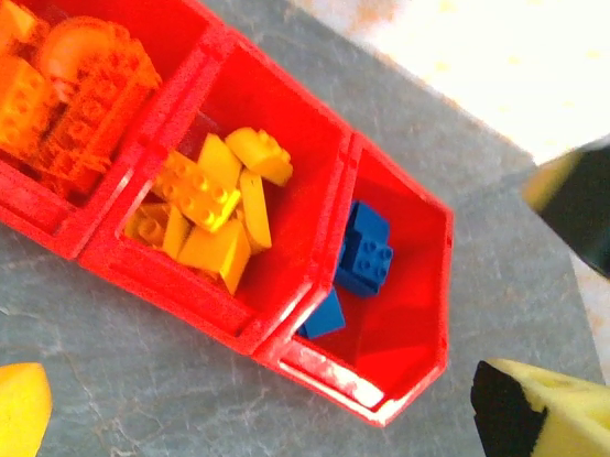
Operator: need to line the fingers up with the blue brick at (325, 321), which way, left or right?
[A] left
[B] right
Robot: B
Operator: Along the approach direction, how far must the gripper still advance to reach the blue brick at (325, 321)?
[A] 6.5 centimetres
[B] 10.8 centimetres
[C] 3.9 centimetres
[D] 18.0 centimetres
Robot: D
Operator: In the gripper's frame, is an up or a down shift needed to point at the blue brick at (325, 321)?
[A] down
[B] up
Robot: A
